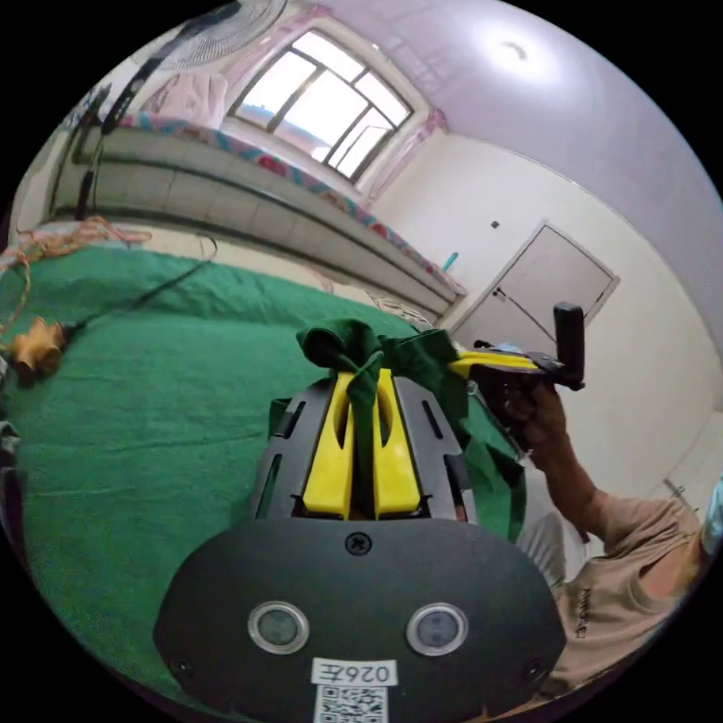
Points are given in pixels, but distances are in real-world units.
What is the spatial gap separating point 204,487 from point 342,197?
4.707 ft

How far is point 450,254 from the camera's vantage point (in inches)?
110.75

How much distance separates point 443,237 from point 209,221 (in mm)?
3021

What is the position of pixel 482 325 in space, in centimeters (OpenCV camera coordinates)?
(154.1, -47.0, 258.1)

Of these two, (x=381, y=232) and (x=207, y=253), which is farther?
(x=381, y=232)

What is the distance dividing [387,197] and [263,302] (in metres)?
4.041

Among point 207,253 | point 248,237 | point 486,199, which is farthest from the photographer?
point 486,199

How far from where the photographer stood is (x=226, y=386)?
10.41 inches

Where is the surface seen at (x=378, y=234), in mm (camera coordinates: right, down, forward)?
(116, -919, 1472)

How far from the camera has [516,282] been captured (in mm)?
2296

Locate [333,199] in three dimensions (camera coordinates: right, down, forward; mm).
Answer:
(-166, -956, 1114)

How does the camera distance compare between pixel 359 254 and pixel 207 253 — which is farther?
pixel 359 254

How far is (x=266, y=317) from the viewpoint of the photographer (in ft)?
1.452

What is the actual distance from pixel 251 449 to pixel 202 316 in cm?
28.1

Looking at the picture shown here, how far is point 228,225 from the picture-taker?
3.014 feet

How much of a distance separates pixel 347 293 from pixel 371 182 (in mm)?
3352

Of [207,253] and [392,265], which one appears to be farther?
[392,265]

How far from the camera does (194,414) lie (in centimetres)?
21.1

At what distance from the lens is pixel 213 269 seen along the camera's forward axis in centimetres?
42.2

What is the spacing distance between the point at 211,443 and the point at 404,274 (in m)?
2.036

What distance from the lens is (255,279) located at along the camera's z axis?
0.501 m

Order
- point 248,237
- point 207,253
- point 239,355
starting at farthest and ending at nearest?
point 248,237 > point 207,253 > point 239,355

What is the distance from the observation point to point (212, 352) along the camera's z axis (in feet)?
0.970
